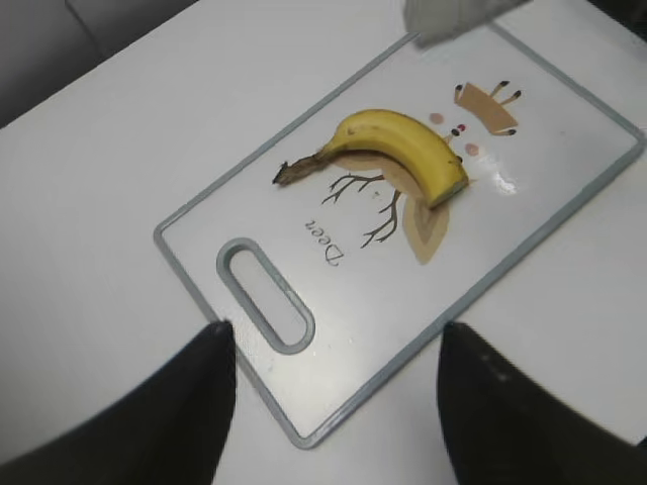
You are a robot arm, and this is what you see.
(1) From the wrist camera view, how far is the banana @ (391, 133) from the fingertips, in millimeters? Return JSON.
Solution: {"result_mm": 310}
